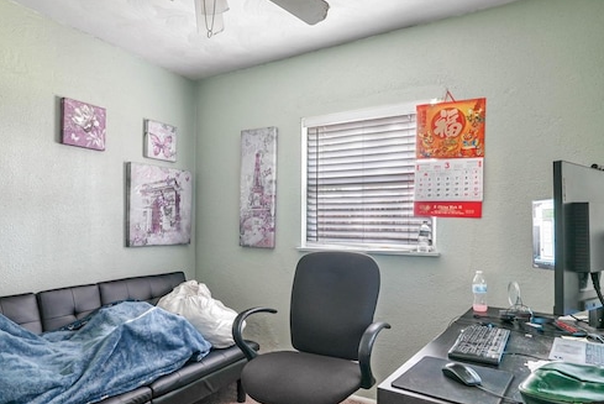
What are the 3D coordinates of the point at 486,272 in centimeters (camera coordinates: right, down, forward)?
(111, 43, 243)

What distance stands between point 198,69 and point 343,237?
1.92 metres

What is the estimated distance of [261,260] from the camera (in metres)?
3.19

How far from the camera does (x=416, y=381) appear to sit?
1.16 metres

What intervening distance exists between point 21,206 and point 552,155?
3.18m

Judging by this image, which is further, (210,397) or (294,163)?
(294,163)

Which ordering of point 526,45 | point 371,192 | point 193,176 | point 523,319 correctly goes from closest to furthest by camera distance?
point 523,319 → point 526,45 → point 371,192 → point 193,176

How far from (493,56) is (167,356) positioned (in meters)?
2.63

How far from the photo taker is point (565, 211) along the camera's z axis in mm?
1111

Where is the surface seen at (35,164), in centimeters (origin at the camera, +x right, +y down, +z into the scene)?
(-173, -24, 235)

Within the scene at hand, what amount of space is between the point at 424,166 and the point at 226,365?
184 cm

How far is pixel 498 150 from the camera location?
2440 mm

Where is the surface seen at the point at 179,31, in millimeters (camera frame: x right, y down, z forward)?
(-861, -1191, 2663)

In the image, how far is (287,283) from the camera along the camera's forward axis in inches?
121

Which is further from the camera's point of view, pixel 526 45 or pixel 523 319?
pixel 526 45

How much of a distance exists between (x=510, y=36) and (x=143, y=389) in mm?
2879

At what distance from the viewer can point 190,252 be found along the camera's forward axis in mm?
3487

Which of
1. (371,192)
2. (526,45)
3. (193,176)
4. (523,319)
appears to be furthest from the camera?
(193,176)

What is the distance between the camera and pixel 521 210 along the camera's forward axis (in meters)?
2.36

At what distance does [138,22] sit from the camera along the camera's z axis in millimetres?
2538

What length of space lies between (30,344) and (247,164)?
6.48 feet

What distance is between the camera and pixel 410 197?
272 centimetres

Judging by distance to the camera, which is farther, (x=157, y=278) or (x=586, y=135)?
(x=157, y=278)
